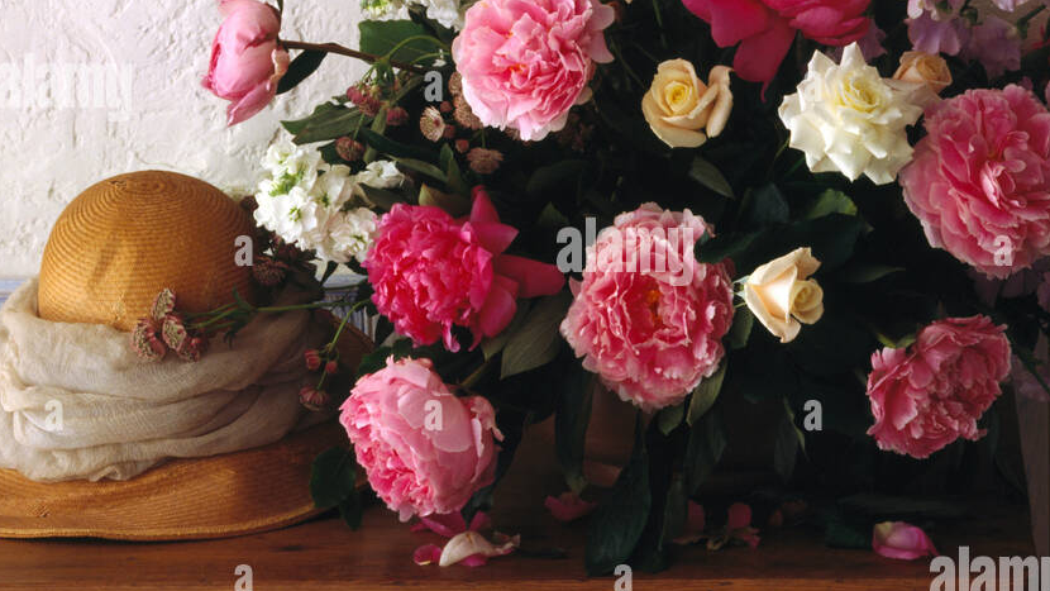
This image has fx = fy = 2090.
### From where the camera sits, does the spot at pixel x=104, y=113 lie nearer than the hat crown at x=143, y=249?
no

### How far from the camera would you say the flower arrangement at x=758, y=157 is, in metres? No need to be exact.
1.29 metres

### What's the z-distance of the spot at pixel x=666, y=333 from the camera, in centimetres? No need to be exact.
124 centimetres

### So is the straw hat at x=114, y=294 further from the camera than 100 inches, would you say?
no

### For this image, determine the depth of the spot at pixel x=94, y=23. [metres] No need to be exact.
1.67 metres

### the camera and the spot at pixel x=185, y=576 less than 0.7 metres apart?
no

